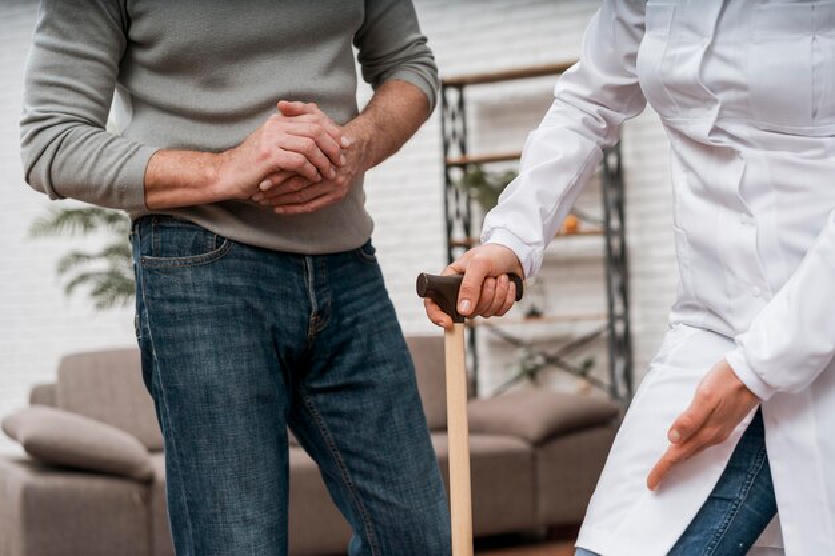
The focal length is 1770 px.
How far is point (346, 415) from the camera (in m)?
2.922
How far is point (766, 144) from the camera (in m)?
2.546
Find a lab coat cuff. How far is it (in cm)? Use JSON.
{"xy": [515, 248], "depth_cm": 266.8}
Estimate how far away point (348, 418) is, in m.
2.922
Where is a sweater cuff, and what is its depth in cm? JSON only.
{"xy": [134, 182], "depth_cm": 277.4}
